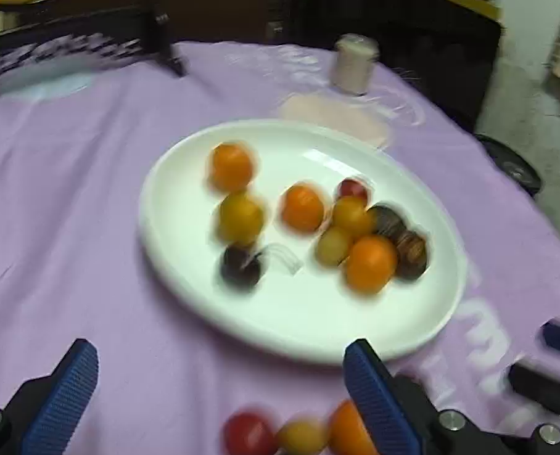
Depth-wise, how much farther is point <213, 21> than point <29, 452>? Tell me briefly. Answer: That's about 40.4 in.
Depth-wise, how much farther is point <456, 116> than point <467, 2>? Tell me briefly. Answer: That's about 11.6 in.
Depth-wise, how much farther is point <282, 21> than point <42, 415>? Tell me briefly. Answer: That's about 42.4 in.
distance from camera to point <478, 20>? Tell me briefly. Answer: Point <478, 20> sits about 48.5 in away.
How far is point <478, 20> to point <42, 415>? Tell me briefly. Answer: Roughly 67.5 in in a straight line.
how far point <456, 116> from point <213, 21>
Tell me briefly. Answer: Around 42.7 in.
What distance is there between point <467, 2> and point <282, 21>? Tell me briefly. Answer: 31.7 in or so.
